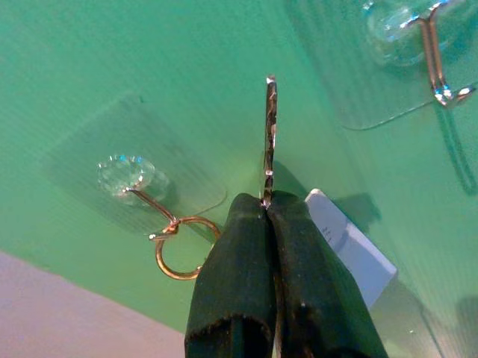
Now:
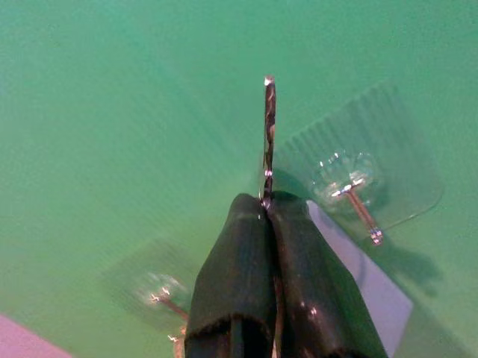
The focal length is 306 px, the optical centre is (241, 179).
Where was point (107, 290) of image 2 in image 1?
[60, 179]
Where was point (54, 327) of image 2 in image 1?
[1, 228]
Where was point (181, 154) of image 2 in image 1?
out of view
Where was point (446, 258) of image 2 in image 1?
out of view
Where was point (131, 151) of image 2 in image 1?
out of view
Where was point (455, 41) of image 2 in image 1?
out of view
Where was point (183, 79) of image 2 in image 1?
out of view
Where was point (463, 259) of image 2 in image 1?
out of view
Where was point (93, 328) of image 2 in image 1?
[51, 229]
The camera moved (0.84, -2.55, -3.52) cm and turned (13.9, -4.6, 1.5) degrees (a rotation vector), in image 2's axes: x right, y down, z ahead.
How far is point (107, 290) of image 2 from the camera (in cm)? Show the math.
Same point in image 1: (60, 179)
Lens distortion: small
Corrected for the turn = (60, 179) rotated by (-13.9, 4.6, -1.5) degrees = (88, 258)
Disparity in y = 258 − 290 = -32 px
Pixels from centre = 258 − 179 = 79 px
Depth = (focal length × move down − pixels from centre × move ahead) / disparity = (306 × (-2.55) − 79 × (-3.52)) / (-32) = (-780.3 − (-278.08)) / (-32) = -502.22 / (-32) = 15.7 cm
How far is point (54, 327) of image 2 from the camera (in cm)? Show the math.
Same point in image 1: (1, 228)
Lens distortion: small
Corrected for the turn = (1, 228) rotated by (-13.9, 4.6, -1.5) degrees = (25, 310)
Disparity in x = 25 − 54 = -29 px
Pixels from centre = 25 − 241 = -216 px
Depth = (focal length × move right − pixels from centre × move ahead) / disparity = (306 × 0.84 − (-216) × (-3.52)) / (-29) = (257.04 − 760.32) / (-29) = -503.28 / (-29) = 17.4 cm
